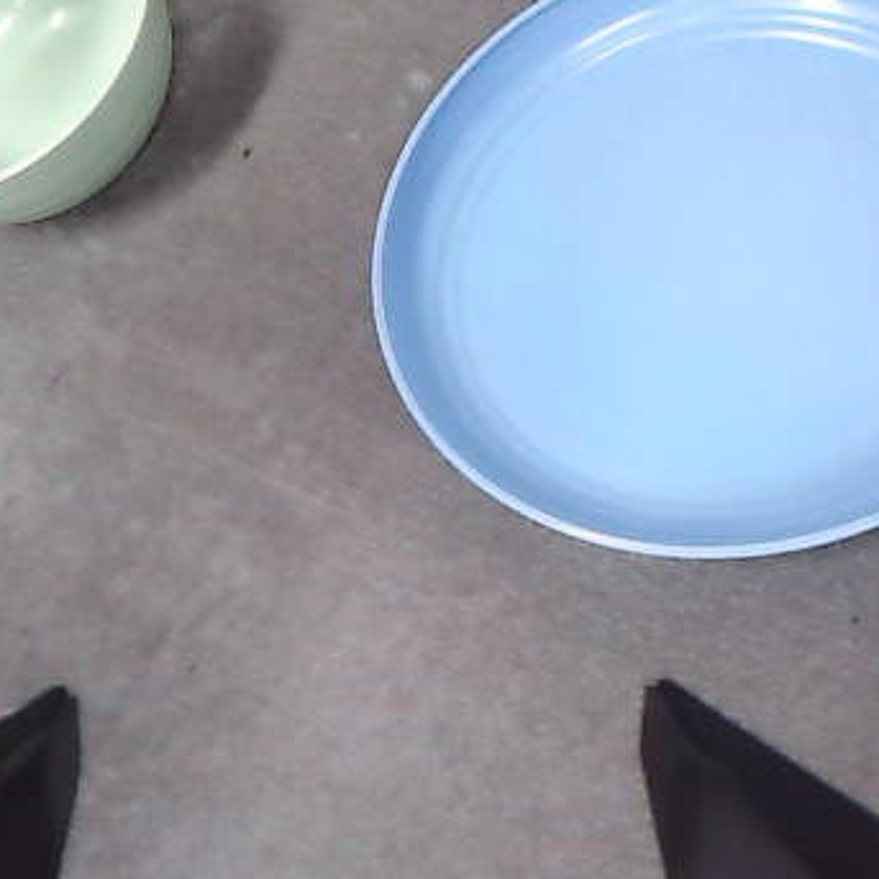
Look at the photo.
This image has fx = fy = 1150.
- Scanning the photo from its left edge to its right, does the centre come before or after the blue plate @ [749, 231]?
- before
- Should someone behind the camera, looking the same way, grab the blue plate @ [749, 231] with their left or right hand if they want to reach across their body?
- left
